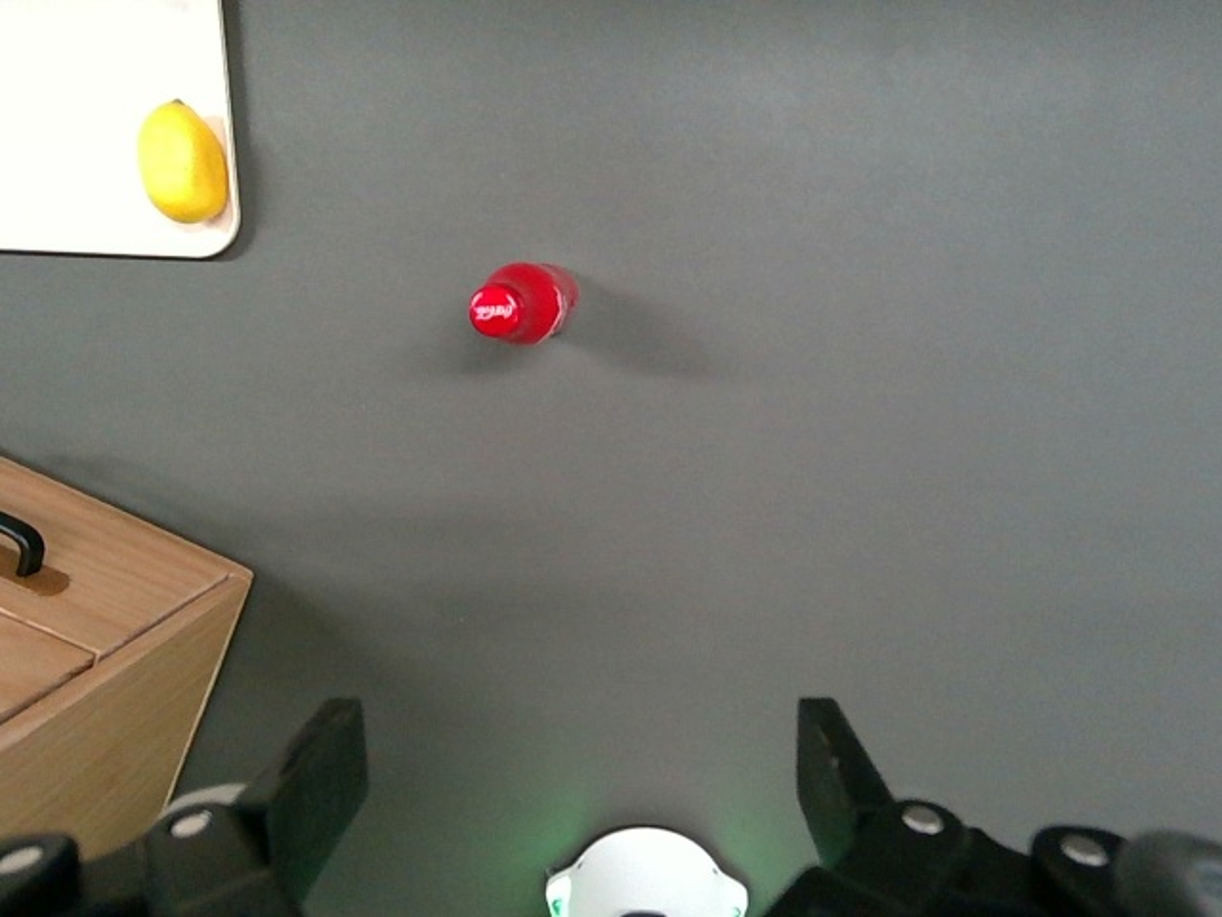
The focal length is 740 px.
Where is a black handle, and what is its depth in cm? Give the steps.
Location: (23, 533)
Opposite edges: (14, 516), (35, 571)
Apparent size = sqrt((35 - 14)^2 + (571 - 516)^2) = 59 px
Actual size: about 4.1 cm
Distance from the camera = focal length * actual size / apparent size = 740 * 4.1 / 59 = 51.4 cm
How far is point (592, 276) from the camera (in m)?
0.571
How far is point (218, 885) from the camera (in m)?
0.081
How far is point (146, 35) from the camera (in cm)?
53.8
